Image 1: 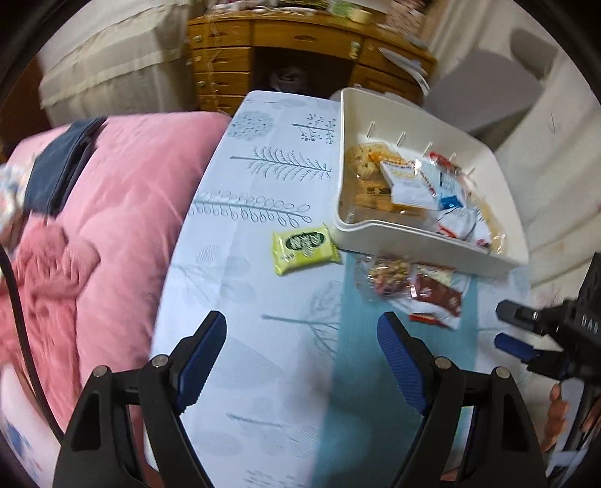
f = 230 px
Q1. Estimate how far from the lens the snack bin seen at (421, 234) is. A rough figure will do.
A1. 20 centimeters.

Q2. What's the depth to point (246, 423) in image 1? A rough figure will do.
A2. 19 centimeters.

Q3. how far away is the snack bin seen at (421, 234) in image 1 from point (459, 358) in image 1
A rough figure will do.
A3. 20 centimeters.

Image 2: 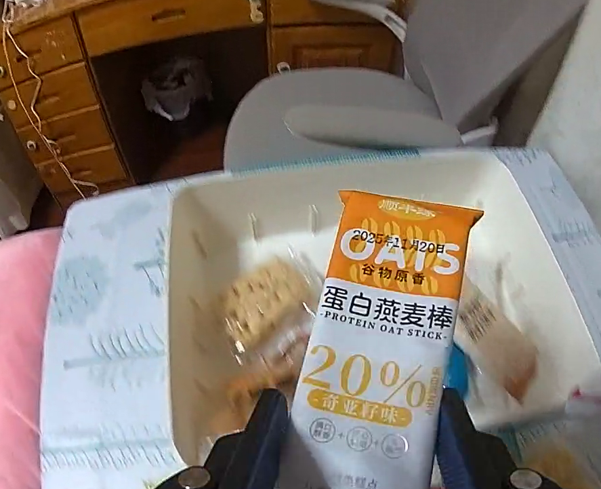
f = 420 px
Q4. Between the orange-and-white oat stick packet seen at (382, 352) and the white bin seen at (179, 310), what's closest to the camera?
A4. The orange-and-white oat stick packet.

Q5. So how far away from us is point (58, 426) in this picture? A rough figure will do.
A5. 32 centimeters.

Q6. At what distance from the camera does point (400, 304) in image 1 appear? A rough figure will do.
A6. 26 centimeters.

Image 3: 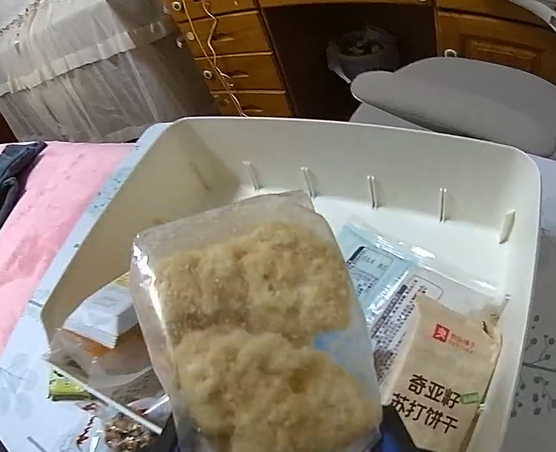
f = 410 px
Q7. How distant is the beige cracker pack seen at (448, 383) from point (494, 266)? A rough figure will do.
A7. 12 centimeters.

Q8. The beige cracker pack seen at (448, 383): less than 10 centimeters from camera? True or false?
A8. False.

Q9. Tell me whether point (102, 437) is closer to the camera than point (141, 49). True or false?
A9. True.

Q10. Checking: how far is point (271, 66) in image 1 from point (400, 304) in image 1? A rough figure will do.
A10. 150 centimeters.

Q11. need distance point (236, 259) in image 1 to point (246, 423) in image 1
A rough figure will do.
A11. 19 centimeters.

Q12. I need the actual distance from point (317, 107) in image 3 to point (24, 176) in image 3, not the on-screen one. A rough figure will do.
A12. 102 centimeters.

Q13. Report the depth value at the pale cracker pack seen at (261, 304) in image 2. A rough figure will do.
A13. 35 centimeters.

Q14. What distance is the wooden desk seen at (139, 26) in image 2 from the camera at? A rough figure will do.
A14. 91 centimeters.

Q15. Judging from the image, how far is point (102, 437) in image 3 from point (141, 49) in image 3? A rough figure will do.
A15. 135 centimeters.

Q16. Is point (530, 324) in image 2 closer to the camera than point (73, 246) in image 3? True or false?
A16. True.

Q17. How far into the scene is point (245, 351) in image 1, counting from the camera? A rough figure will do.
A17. 22 centimeters.

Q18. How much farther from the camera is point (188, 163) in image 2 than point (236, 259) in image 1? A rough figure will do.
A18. 120 centimeters.

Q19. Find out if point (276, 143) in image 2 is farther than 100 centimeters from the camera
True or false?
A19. False.

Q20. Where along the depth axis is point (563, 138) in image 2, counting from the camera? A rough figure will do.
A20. 48 centimeters.

